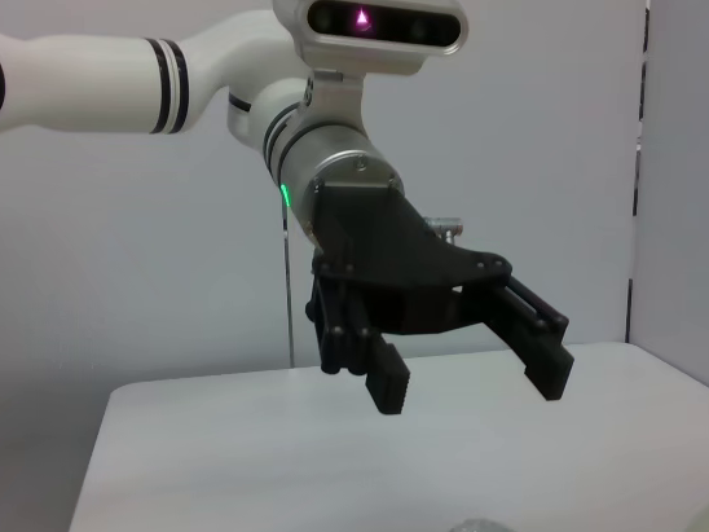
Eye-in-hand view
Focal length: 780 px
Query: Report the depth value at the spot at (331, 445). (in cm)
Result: 69.4 centimetres
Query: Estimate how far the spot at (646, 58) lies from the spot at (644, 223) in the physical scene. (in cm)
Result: 18.4 centimetres
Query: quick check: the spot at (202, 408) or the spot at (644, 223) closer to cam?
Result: the spot at (202, 408)
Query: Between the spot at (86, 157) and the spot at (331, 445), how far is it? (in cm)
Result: 39.4 centimetres
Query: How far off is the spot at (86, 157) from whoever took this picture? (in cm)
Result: 81.9 centimetres
